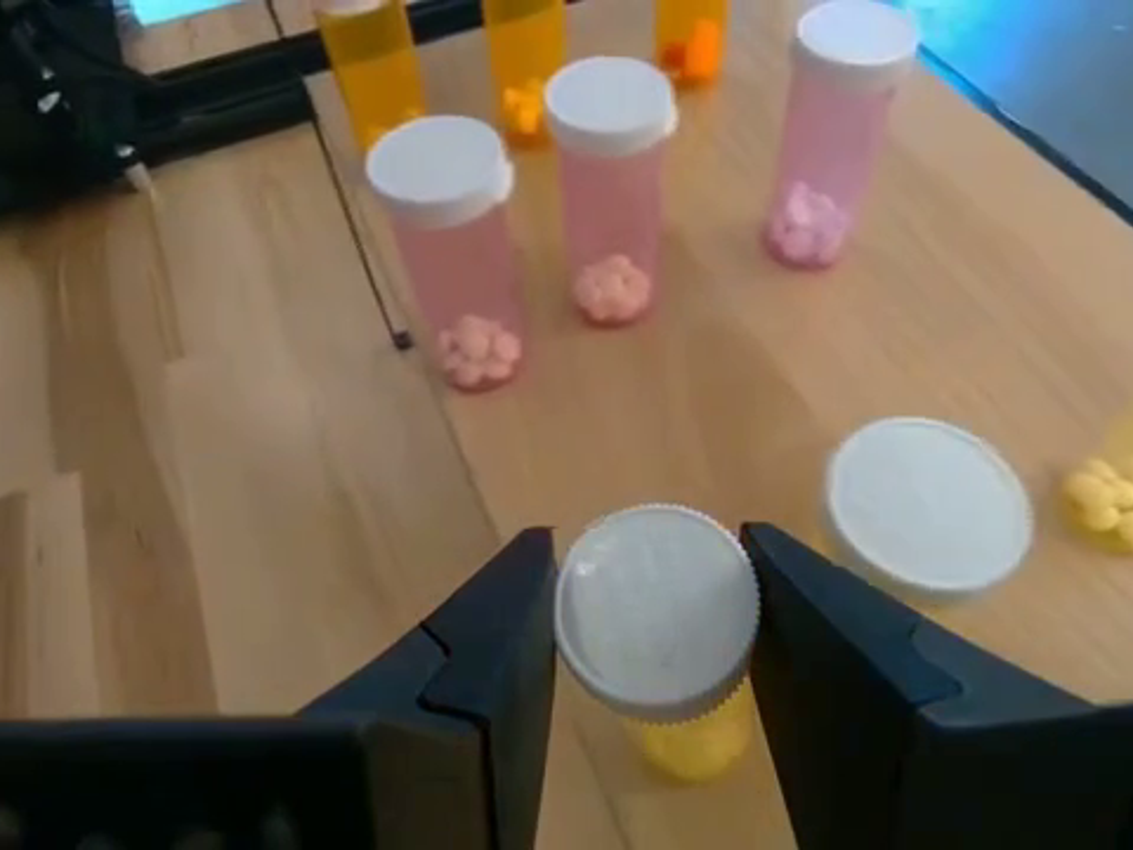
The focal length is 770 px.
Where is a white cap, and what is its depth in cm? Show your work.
Pixel: (657, 598)
Edge pixels: (657, 506), (657, 721)
Span in pixels = 721 − 506 = 215 px
Actual span ≈ 2.6 cm
Distance from the camera = focal length × actual span ÷ span in pixels = 770 × 2.6 ÷ 215 = 9.3 cm
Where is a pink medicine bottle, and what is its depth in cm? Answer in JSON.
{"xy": [610, 105], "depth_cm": 15.3}
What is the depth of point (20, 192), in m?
0.45
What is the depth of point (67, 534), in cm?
34.0
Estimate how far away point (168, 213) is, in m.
0.46
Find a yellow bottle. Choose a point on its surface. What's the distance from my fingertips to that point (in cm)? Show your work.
Where the fingertips would meet: at (656, 556), depth ≈ 10.9 cm
Yellow bottle: at (390, 79), depth ≈ 21.2 cm
Forward = object depth − fingertip depth = 21.2 − 10.9 = 10.3 cm
Right of the fingertips ≈ -6.4 cm
Down from the fingertips ≈ -11.5 cm
Distance = √(forward² + right² + down²) = √(10.3² + (-6.4)² + (-11.5)²) = 16.7 cm
